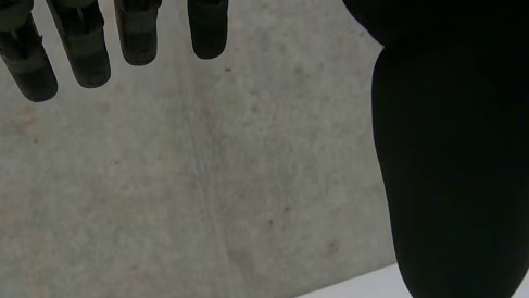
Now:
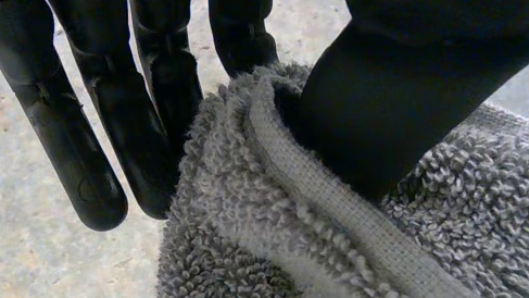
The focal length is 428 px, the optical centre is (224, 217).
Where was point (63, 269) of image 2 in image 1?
[80, 268]
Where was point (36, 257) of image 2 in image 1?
[57, 256]
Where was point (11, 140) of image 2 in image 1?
[40, 151]
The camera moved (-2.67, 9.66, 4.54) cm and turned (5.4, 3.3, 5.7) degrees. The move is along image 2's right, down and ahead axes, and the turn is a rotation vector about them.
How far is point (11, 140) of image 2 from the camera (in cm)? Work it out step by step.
Match in image 1: (40, 151)
Lens distortion: small
Corrected for the turn = (40, 151) rotated by (-5.4, -3.3, -5.7) degrees = (8, 211)
Shift in y = 211 - 140 = 71 px
Pixels from centre = 211 - 217 = -6 px
Depth = (focal length × move down - pixels from centre × move ahead) / shift = (428 × 9.66 - (-6) × 4.54) / 71 = (4134.48 - (-27.24)) / 71 = 4161.72 / 71 = 58.6 cm
